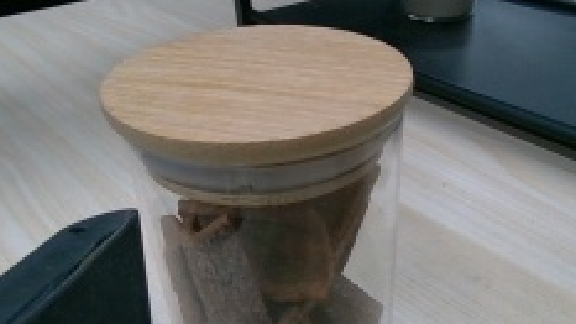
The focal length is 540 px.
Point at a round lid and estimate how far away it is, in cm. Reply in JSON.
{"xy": [248, 95], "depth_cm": 11.0}
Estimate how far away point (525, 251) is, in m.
0.201
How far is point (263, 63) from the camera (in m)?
0.125
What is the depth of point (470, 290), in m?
0.185
